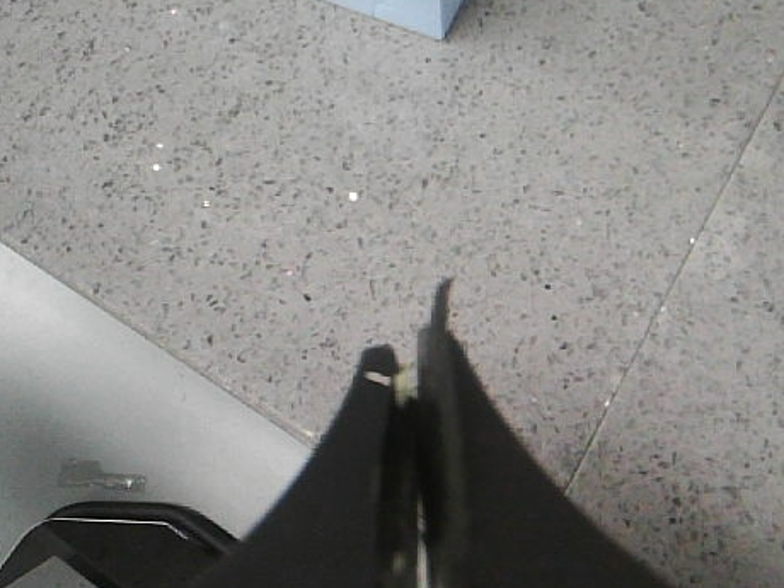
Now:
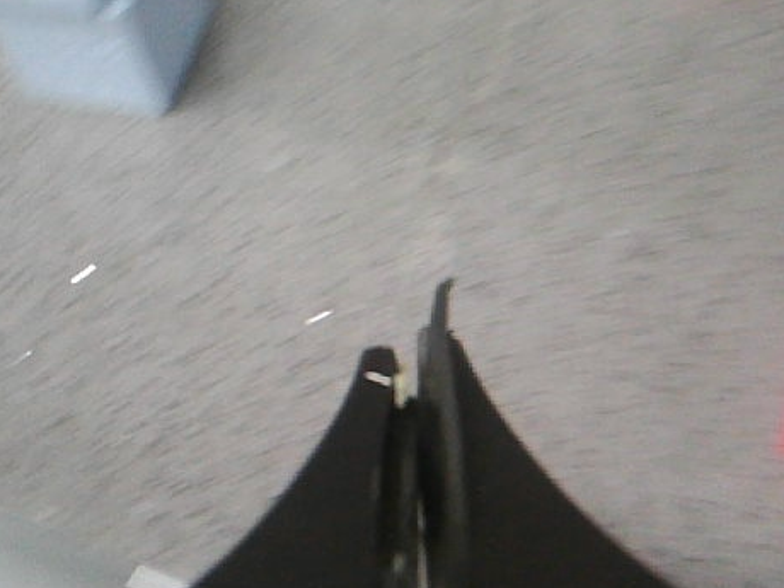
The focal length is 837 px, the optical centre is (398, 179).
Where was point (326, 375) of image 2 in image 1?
[598, 364]
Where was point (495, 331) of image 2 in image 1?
[782, 355]
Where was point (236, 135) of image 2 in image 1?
[519, 75]
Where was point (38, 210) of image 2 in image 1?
[311, 119]
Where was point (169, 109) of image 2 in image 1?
[448, 34]
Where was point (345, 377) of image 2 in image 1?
[614, 368]
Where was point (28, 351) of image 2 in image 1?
[295, 267]
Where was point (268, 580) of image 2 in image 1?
on the gripper
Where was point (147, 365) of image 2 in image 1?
[411, 308]
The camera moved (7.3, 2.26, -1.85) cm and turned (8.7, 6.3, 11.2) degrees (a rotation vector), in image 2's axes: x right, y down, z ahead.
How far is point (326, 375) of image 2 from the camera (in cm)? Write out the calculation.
In image 1: (598, 364)
Lens distortion: small
With the camera's turn undone = (598, 364) rotated by (-8.7, -6.3, -11.2) degrees = (555, 461)
Parallax in x = 555 - 326 = 229 px
Pixels from centre = 555 - 398 = 157 px
Depth = (focal length · move right - pixels from centre · move ahead) / parallax = (837 · 7.3 - 157 · (-1.85)) / 229 = (6110.1 - (-290.45)) / 229 = 6400.55 / 229 = 27.9 cm
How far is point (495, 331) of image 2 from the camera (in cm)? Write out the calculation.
In image 1: (782, 355)
Lens distortion: small
With the camera's turn undone = (782, 355) rotated by (-8.7, -6.3, -11.2) degrees = (726, 411)
Parallax in x = 726 - 495 = 231 px
Pixels from centre = 726 - 398 = 328 px
Depth = (focal length · move right - pixels from centre · move ahead) / parallax = (837 · 7.3 - 328 · (-1.85)) / 231 = (6110.1 - (-606.8)) / 231 = 6716.9 / 231 = 29.1 cm
